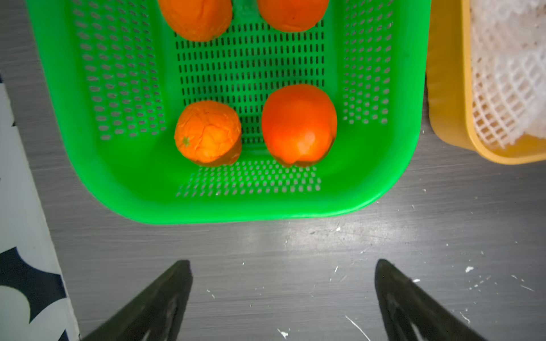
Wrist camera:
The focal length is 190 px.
What's the camera's distance to the surface at (289, 254) (millimeters)?
roughly 263 millimetres
Find the depth of the surface at (102, 38). [millimeters]
roughly 162 millimetres
In this image, which is closer: the surface at (131, 27) or the surface at (62, 130)?
the surface at (62, 130)
Estimate how far from the lens the surface at (182, 234) is. [millimeters]
roughly 261 millimetres
What's the z-distance of the surface at (446, 193) from the camera (millimeters)?
roughly 245 millimetres
How distant is the surface at (289, 254) from the surface at (102, 38) (millimeters)?
roughly 290 millimetres
Distance, the surface at (131, 27) to the surface at (437, 239) (millimeters)?
roughly 426 millimetres
Tell me the distance between the surface at (182, 234) and the surface at (62, 130). [millimeters]
roughly 167 millimetres
